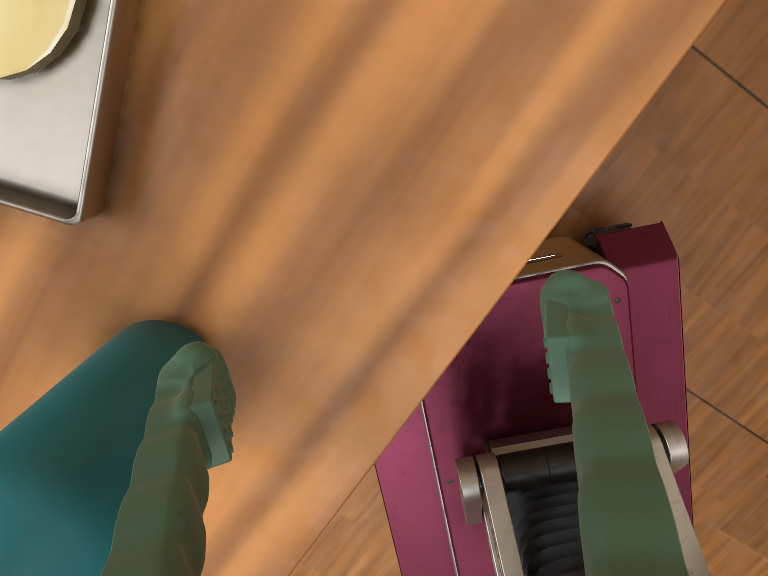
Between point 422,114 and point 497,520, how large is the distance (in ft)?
1.659

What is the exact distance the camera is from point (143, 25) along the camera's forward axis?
9.15 inches

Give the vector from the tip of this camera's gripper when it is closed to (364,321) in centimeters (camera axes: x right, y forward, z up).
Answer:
(-1.0, 10.1, 0.0)

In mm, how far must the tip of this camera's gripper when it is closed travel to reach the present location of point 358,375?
114

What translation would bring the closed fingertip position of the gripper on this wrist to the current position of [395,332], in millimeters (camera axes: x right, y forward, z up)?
(6, 103, -5)

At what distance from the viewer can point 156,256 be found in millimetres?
263

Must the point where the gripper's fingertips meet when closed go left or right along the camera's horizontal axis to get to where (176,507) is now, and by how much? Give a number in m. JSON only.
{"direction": "left", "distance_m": 0.037}

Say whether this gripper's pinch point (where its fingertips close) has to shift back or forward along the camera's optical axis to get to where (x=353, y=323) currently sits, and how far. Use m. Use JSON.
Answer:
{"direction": "forward", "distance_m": 0.101}

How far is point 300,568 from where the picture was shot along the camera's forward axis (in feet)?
4.083

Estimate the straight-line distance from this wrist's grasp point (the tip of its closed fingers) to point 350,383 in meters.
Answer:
0.117

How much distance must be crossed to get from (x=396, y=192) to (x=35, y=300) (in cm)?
18.3

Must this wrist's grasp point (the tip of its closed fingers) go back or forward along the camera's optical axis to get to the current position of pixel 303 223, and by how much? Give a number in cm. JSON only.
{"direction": "forward", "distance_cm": 8.6}

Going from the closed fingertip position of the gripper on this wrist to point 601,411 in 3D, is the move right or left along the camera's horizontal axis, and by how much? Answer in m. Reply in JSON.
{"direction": "right", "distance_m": 0.039}

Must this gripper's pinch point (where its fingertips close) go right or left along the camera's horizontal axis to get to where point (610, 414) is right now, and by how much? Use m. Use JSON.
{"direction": "right", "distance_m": 0.040}

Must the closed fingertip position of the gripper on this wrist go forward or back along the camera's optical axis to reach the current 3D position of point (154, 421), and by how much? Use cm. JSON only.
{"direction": "back", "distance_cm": 3.9}

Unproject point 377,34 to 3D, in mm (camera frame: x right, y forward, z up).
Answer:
(-3, 234, 108)

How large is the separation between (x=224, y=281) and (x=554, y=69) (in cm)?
17.9

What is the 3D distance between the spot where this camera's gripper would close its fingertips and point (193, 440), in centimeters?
6.7

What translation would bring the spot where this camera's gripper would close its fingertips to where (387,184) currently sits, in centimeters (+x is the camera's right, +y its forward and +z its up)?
(0.2, 8.0, 6.4)

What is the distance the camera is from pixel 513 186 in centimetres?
25.4
